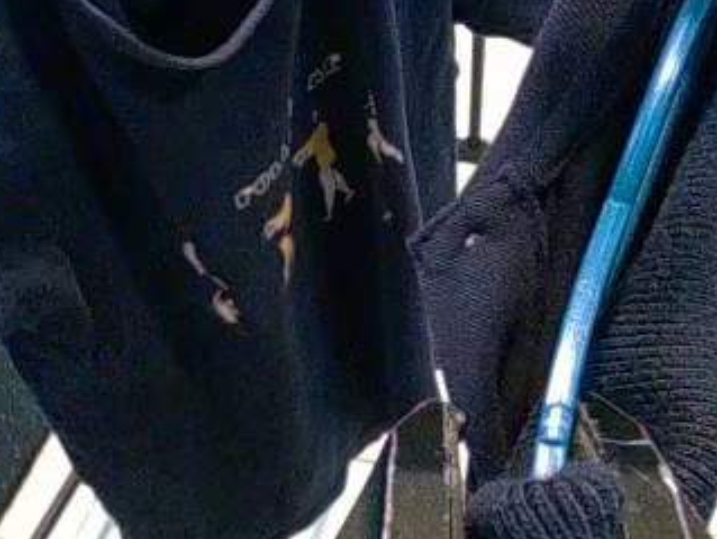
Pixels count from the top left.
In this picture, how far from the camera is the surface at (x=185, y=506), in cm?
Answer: About 60 cm from the camera.
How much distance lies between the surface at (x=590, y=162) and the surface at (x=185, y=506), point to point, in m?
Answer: About 0.51 m, straight-line.
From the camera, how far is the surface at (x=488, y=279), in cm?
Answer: Looks like 14 cm.
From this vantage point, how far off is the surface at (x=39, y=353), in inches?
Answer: Roughly 19 in.
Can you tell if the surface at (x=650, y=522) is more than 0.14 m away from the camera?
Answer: No.
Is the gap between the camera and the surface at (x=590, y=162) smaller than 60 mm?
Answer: No.
